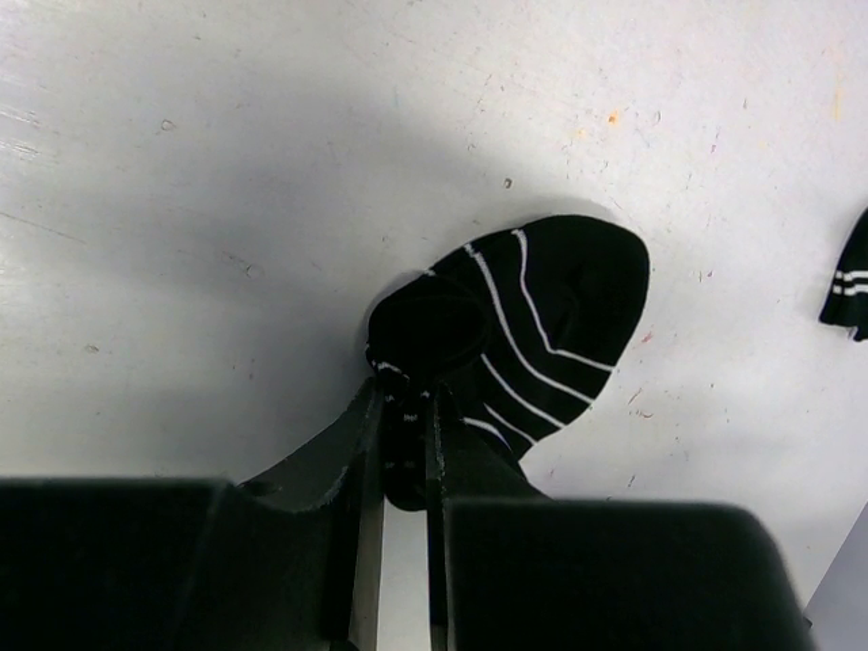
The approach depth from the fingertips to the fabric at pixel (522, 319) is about 0.027 m.
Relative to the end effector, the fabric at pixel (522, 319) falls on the right.
